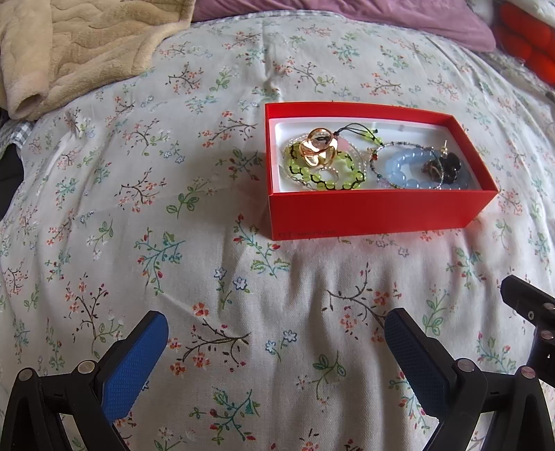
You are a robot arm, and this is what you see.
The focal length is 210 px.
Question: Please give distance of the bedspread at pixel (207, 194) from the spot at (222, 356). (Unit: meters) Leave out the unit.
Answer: 0.128

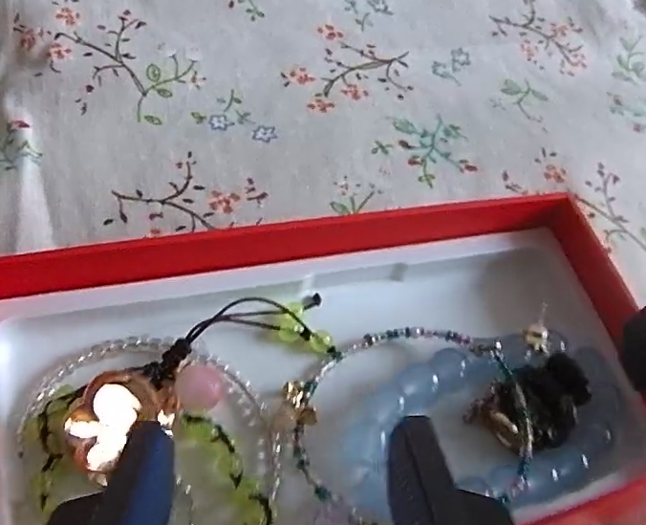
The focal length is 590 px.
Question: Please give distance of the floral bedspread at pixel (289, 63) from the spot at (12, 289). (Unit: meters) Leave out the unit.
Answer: 0.176

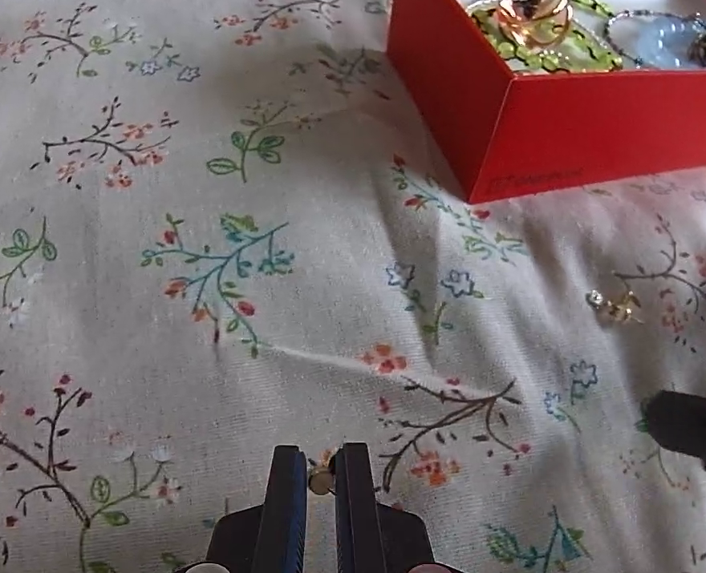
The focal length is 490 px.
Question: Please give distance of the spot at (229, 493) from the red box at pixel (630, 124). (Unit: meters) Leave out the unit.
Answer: 0.179

